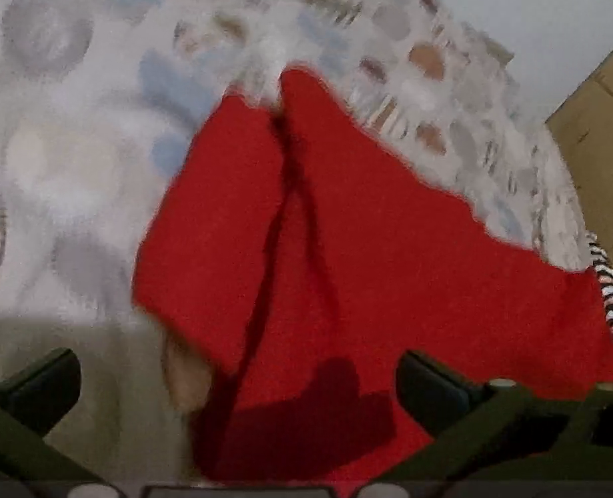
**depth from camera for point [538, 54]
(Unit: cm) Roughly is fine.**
Point [538, 54] sits about 148 cm away.

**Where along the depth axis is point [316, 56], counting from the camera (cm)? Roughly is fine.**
Roughly 48 cm.

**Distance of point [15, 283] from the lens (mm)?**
The camera is 178 mm from point [15, 283].

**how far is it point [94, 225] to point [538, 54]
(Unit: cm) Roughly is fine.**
Approximately 168 cm.

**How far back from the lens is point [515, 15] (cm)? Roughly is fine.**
Maybe 141 cm.

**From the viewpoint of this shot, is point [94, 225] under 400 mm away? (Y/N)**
Y.

